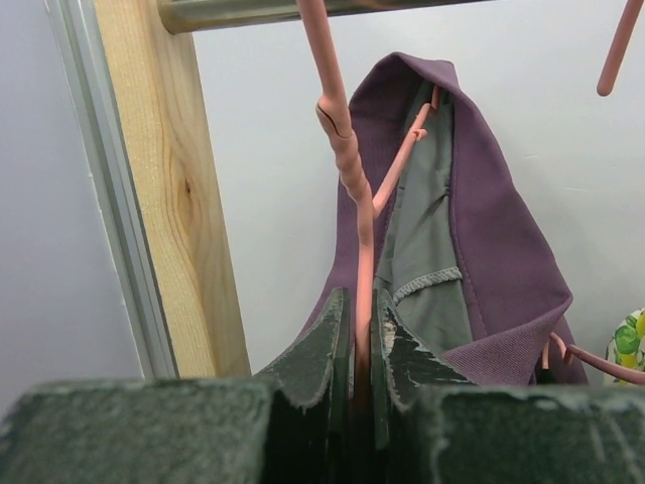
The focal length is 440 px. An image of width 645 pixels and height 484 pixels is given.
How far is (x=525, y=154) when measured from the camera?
12.49 inches

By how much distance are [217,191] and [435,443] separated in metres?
0.117

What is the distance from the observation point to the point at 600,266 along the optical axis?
320mm

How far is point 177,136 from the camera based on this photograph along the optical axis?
11.5 centimetres

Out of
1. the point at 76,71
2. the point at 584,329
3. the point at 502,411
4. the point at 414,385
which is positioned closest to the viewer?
the point at 502,411

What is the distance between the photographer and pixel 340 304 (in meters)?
0.124

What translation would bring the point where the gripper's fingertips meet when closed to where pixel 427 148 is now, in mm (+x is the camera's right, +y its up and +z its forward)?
(43, 69, 81)

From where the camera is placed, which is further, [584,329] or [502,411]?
[584,329]

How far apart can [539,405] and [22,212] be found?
1.312 ft

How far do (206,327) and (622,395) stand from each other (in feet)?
0.365

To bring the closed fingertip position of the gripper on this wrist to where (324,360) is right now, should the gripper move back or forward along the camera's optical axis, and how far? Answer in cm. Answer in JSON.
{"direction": "back", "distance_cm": 6.3}

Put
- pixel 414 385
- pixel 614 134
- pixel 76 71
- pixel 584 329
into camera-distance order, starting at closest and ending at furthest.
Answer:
pixel 414 385
pixel 614 134
pixel 584 329
pixel 76 71

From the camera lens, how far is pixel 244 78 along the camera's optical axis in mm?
371

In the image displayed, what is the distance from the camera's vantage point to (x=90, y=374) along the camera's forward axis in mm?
401

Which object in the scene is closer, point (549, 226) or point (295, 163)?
point (549, 226)

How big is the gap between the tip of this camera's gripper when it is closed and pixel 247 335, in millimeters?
315

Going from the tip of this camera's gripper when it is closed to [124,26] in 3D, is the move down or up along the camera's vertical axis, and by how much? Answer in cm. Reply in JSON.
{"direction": "up", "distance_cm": 6.9}

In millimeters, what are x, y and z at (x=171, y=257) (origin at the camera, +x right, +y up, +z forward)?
(-40, -4, 121)

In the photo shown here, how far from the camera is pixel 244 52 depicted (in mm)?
365

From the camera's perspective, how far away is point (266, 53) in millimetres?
359

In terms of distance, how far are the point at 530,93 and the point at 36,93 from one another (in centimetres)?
37.9

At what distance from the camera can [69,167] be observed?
0.387 m

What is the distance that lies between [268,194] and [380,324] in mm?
300

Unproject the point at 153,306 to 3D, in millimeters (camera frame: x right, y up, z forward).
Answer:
(-162, -62, 440)

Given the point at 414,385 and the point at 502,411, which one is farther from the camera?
the point at 414,385

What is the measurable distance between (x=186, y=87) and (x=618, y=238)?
1.072 feet

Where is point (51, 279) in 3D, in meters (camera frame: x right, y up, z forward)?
(-0.214, -0.030, 0.368)
